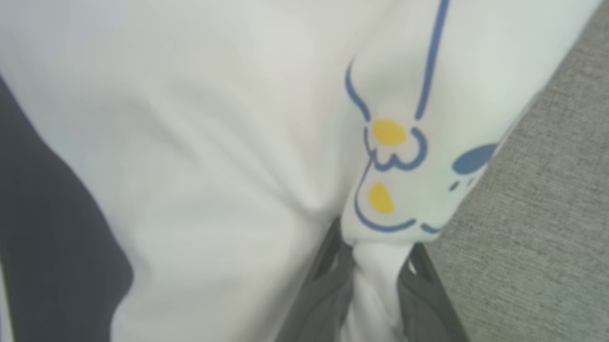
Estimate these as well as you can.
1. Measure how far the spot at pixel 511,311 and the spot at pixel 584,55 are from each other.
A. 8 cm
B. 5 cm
A
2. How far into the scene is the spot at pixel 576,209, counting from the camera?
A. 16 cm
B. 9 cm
B
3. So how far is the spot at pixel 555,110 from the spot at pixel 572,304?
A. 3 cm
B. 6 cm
B
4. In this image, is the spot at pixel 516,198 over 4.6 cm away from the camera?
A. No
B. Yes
B
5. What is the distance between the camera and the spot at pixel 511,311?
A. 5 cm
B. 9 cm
B
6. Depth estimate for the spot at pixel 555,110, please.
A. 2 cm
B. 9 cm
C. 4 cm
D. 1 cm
B
